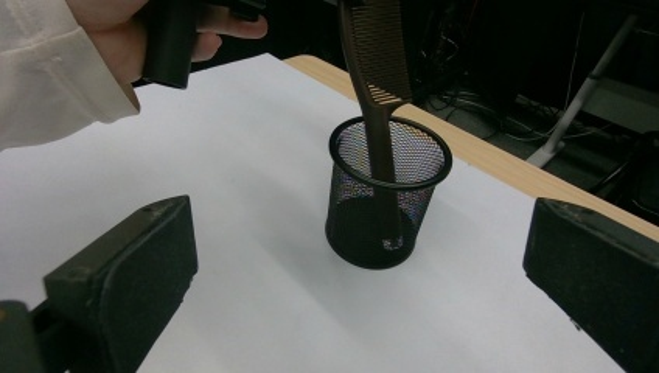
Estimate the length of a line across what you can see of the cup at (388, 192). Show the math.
True size ≈ 7.2 cm
Opposite edges: (332, 190), (431, 195)
Apparent size = √((431 - 332)² + (195 - 190)²) = 99 px
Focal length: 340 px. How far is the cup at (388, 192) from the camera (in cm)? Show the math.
Depth = focal length × true size / apparent size = 340 × 7.2 / 99 = 24.7 cm
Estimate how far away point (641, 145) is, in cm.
90.8
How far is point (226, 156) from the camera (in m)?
0.38
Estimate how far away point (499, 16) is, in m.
1.58
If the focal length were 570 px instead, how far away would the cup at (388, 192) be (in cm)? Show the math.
Depth = focal length × true size / apparent size = 570 × 7.2 / 99 = 41.5 cm
